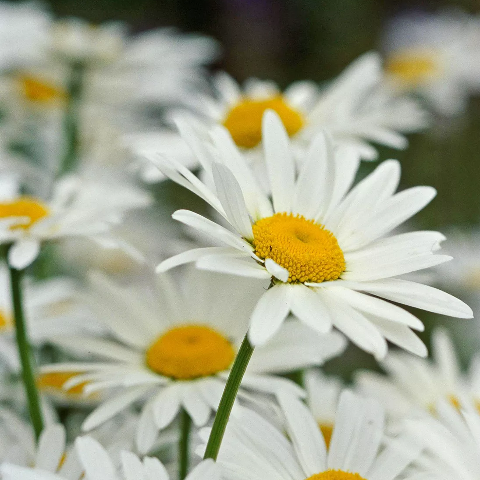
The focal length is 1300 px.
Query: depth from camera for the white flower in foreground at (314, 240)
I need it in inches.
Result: 10.2 inches
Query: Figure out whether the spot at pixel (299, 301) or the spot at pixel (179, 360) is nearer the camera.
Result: The spot at pixel (299, 301)
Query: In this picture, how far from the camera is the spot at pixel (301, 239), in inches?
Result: 10.2 inches
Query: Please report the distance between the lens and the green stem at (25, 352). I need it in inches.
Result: 11.4 inches
